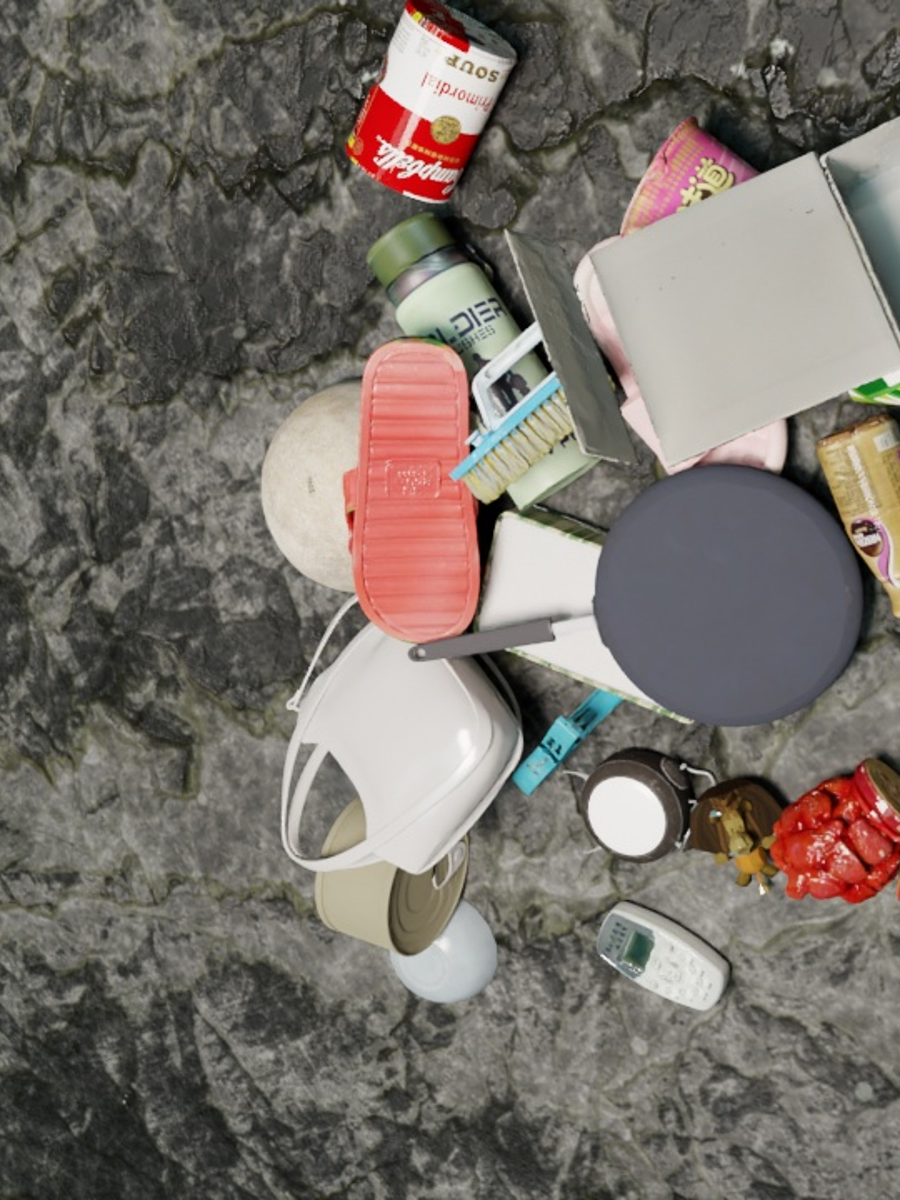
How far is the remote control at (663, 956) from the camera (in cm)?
127.3
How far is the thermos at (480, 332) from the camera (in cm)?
116.5
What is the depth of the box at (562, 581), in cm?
119.4
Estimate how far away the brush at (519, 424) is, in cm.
109.5
